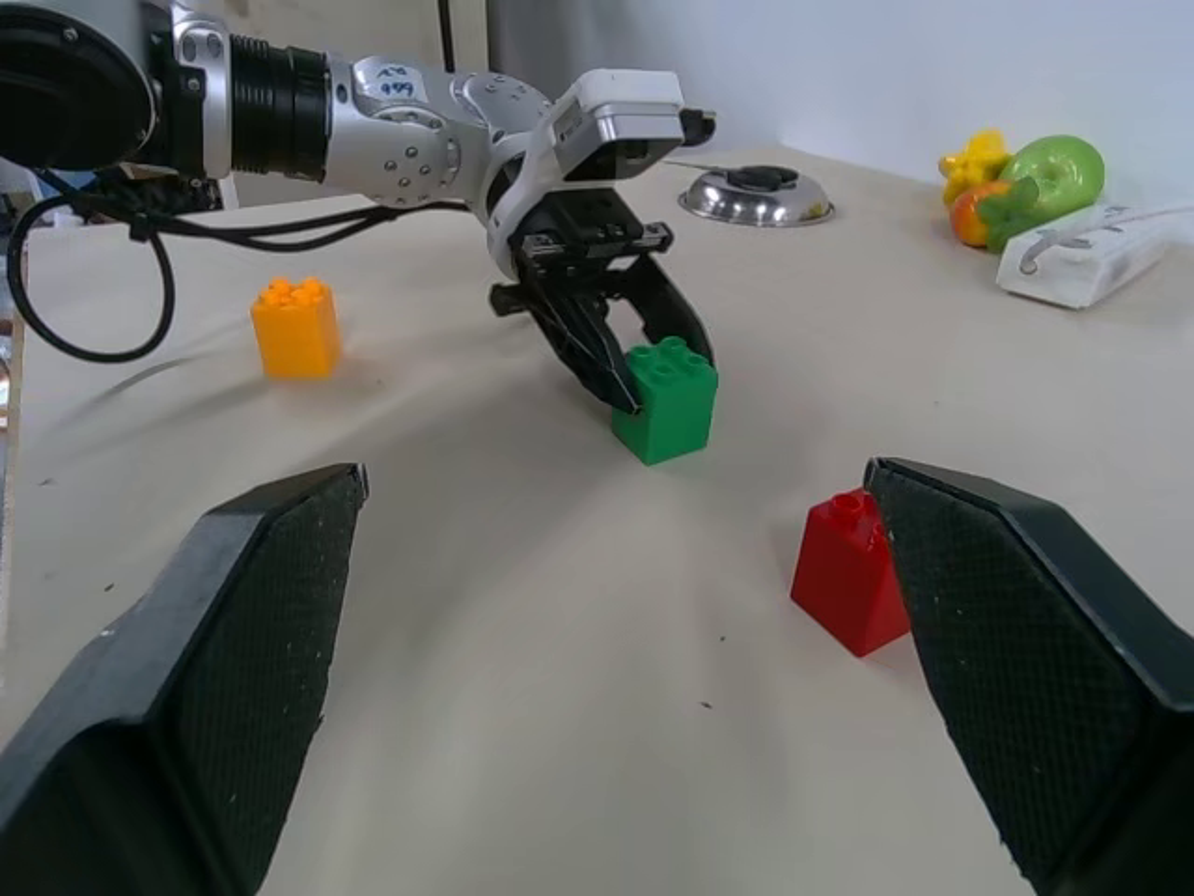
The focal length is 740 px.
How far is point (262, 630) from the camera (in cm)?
7.1
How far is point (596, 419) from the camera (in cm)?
35.5
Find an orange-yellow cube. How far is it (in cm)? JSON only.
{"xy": [295, 327], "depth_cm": 35.0}
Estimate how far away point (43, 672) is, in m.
0.217
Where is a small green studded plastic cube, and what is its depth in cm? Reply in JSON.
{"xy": [678, 381], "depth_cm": 29.9}
